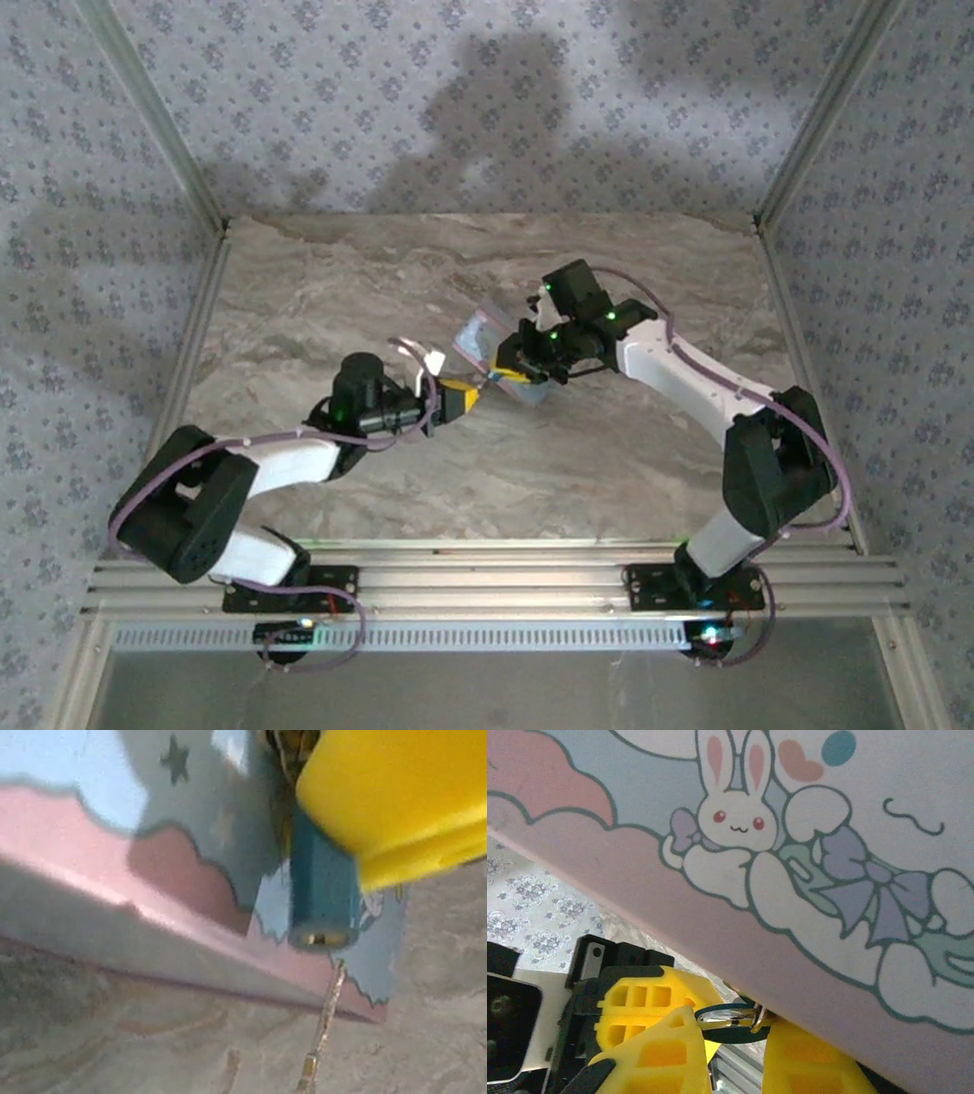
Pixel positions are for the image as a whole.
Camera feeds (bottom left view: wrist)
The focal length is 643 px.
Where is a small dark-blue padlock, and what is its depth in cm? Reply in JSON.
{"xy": [322, 890], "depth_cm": 9.4}
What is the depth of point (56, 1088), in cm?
21.6
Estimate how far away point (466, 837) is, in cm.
10.3
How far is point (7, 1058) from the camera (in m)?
0.21
